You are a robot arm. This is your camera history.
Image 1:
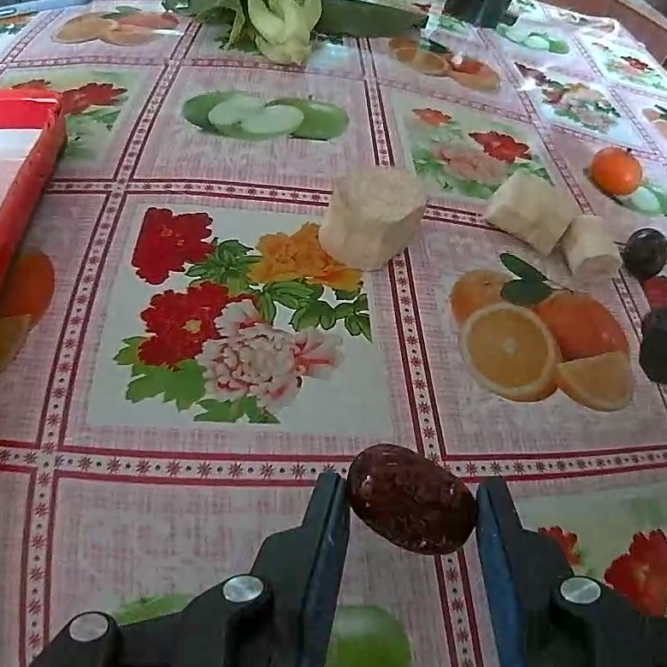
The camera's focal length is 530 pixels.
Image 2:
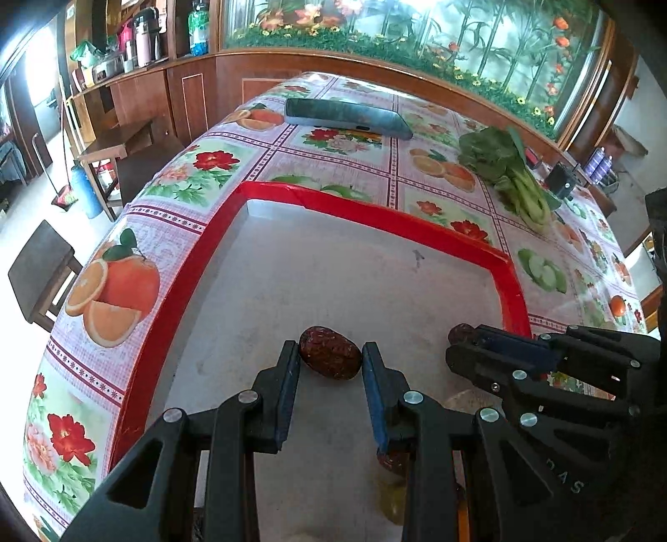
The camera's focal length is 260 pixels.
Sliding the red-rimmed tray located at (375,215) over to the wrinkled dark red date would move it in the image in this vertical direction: down.
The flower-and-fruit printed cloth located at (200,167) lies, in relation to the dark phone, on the left side of it in the image.
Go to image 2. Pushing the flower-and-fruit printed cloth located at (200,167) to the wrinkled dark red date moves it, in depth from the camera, closer
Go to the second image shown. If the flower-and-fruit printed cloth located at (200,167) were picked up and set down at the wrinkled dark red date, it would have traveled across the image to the right.
